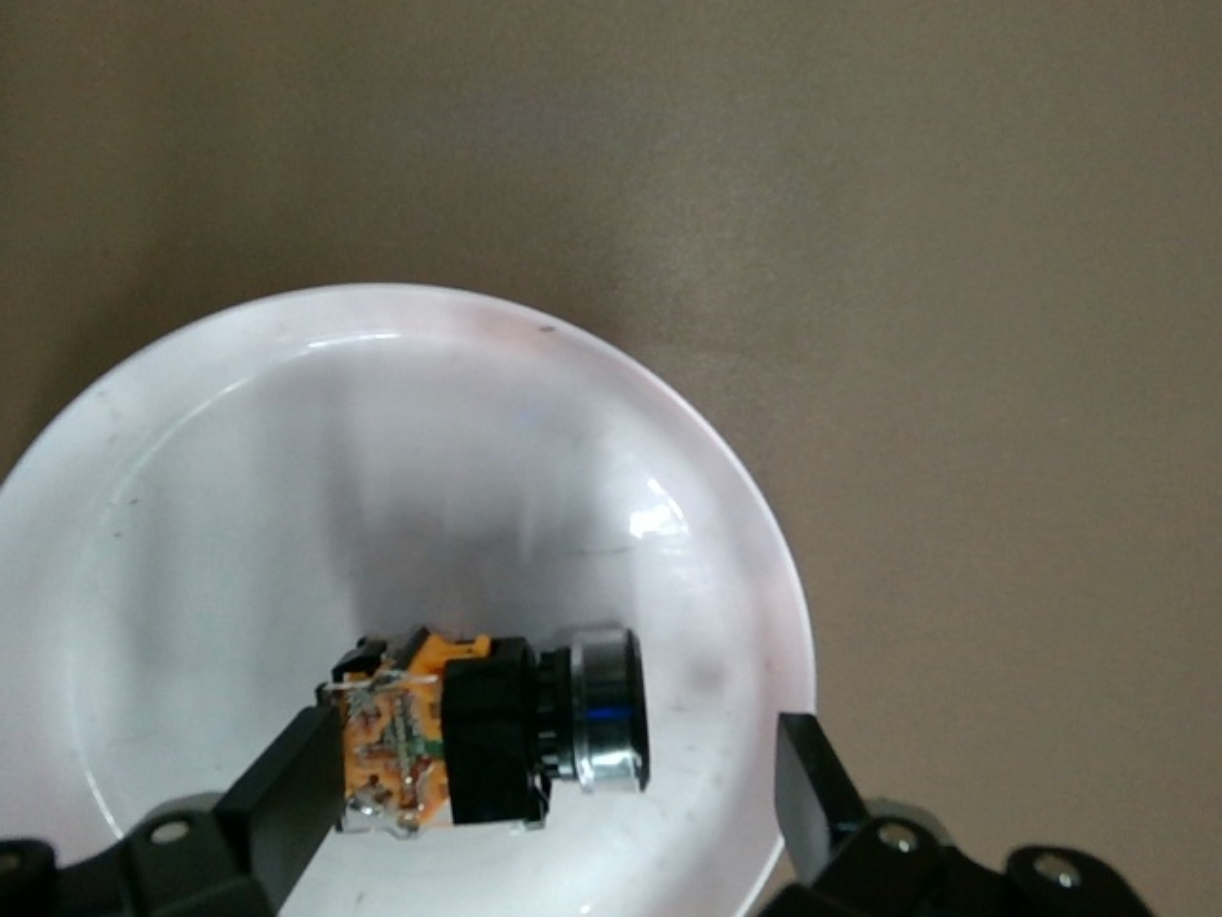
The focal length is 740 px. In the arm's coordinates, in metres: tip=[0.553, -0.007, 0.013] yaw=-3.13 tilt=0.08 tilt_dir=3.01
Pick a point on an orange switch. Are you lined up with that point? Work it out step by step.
Orange switch: pixel (487, 734)
Where the gripper would land: (567, 731)
Offset right in the picture: about -0.016 m
Offset up in the picture: about 0.005 m
Picture right, in the arm's axes = (cos(yaw), sin(yaw)) = (cos(-3.13), sin(-3.13)) = (-1.000, -0.012)
Picture up, in the arm's axes = (-sin(yaw), cos(yaw)) = (0.012, -1.000)
Move = offset right * picture right + offset up * picture up = -0.016 * (-1.000, -0.012) + 0.005 * (0.012, -1.000) = (0.016, -0.005) m
New position = tip + move = (0.553, -0.007) + (0.016, -0.005) = (0.569, -0.012) m
Distance to move = sqrt(0.016^2 + (-0.005)^2) = 0.017 m
Lined up (within 0.02 m)? 0.017 < 0.02, so yes
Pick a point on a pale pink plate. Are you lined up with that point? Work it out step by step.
Pale pink plate: pixel (384, 461)
Where the gripper would land: (567, 731)
Offset right in the picture: about -0.040 m
Offset up in the picture: about 0.059 m
Picture right, in the arm's axes = (cos(yaw), sin(yaw)) = (cos(-3.13), sin(-3.13)) = (-1.000, -0.012)
Picture up, in the arm's axes = (-sin(yaw), cos(yaw)) = (0.012, -1.000)
Move = offset right * picture right + offset up * picture up = -0.040 * (-1.000, -0.012) + 0.059 * (0.012, -1.000) = (0.041, -0.059) m
New position = tip + move = (0.553, -0.007) + (0.041, -0.059) = (0.594, -0.066) m
Distance to move = sqrt(0.041^2 + (-0.059)^2) = 0.072 m
Lined up (within 0.02 m)? 0.072 >= 0.02, so no
